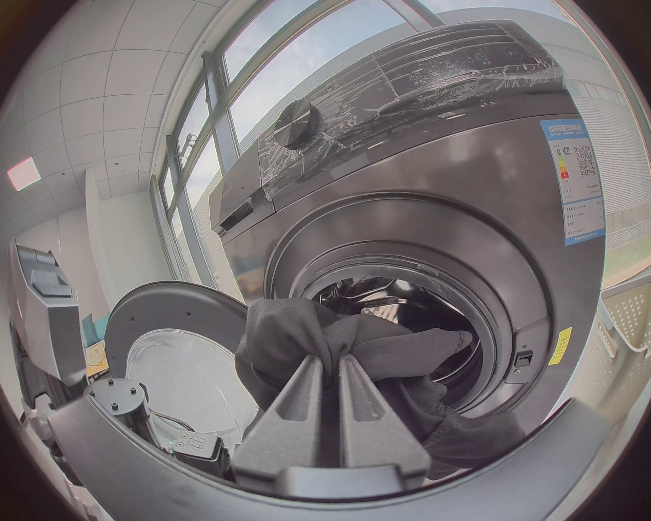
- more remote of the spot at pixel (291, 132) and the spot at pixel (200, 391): spot at pixel (200, 391)
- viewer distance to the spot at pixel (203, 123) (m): 1.362
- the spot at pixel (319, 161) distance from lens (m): 0.175
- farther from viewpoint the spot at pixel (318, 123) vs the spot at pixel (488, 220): spot at pixel (318, 123)
